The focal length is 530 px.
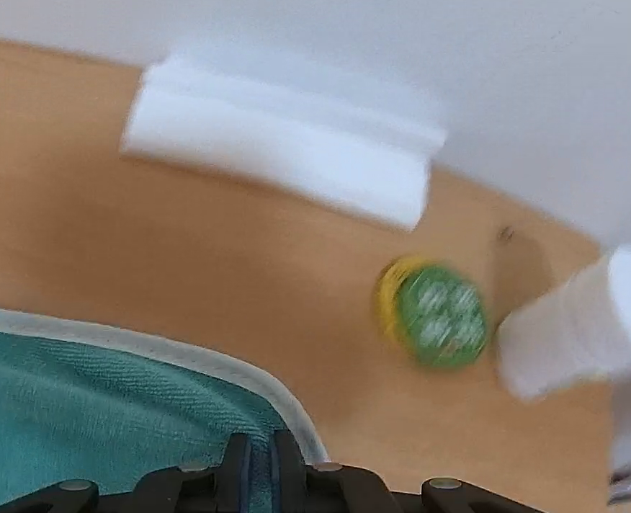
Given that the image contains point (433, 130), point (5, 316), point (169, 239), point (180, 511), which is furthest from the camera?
point (433, 130)

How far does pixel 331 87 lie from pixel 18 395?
6.47 inches

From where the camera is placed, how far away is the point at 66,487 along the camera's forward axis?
7.8 cm

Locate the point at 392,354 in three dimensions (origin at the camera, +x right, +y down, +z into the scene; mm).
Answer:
(30, 37, 197)

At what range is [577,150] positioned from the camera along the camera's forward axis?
0.21 meters

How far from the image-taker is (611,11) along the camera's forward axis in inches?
6.08

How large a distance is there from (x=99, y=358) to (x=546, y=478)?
0.614 feet

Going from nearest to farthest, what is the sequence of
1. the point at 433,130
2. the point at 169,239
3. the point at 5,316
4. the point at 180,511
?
the point at 180,511 → the point at 5,316 → the point at 169,239 → the point at 433,130

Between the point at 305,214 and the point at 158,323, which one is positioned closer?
the point at 158,323

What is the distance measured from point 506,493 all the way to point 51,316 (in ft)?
0.61

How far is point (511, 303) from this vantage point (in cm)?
23.1

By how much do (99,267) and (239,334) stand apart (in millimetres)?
54

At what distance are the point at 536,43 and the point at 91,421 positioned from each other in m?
0.20

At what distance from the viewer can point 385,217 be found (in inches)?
8.53

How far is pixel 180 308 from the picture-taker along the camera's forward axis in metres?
0.18

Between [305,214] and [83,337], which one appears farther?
[305,214]

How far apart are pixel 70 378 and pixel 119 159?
8.7cm

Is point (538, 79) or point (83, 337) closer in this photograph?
point (83, 337)

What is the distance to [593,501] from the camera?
205mm

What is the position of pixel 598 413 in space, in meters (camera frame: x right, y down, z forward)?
(0.143, 0.073, 0.228)

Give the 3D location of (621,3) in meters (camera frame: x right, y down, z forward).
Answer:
(0.110, -0.092, 0.150)

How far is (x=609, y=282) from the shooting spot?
164 mm

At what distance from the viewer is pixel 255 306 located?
0.19m
